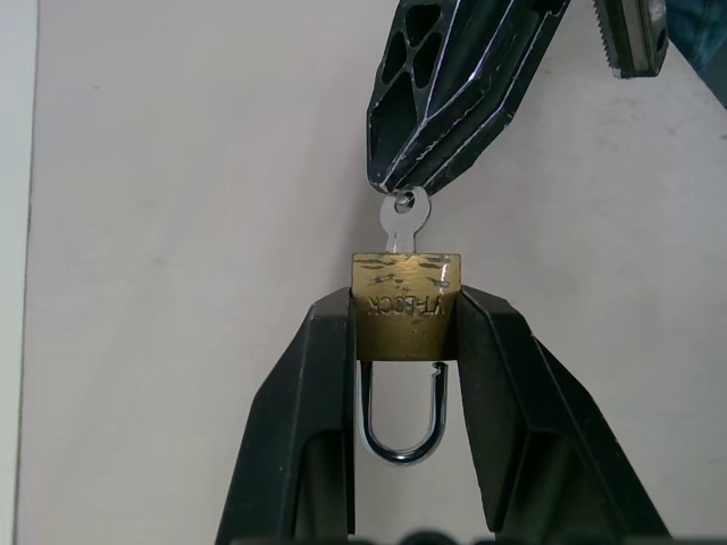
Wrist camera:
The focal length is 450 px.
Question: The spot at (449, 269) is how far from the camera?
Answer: about 96 millimeters

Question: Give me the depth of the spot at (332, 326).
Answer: about 79 millimeters

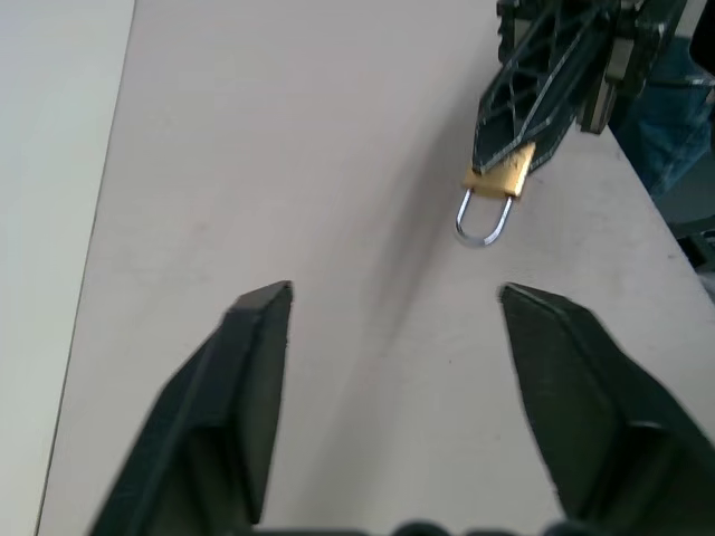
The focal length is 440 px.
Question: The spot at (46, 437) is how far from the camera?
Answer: about 203 millimeters

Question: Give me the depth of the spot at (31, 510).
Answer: about 187 millimeters

